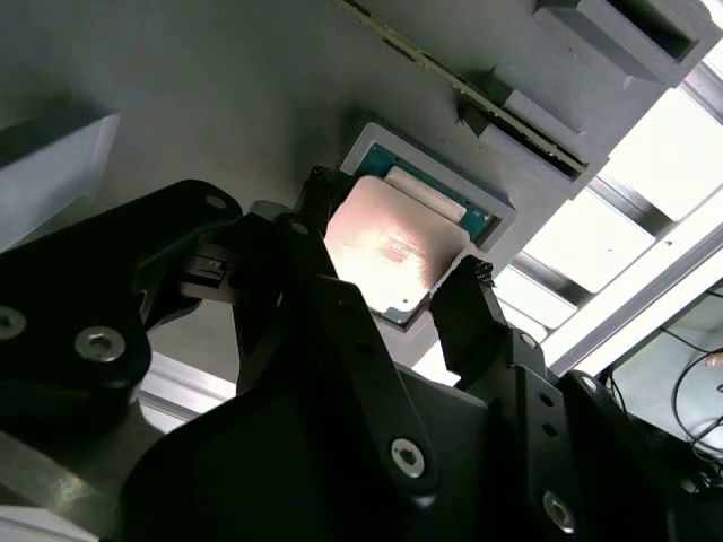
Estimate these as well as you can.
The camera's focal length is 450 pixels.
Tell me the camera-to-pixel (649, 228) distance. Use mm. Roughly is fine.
~169 mm

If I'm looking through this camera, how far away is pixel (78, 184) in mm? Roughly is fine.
~144 mm

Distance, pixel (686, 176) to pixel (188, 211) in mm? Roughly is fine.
~166 mm

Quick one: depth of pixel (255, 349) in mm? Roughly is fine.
~100 mm

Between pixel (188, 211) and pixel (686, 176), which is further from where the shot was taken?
Pixel (686, 176)

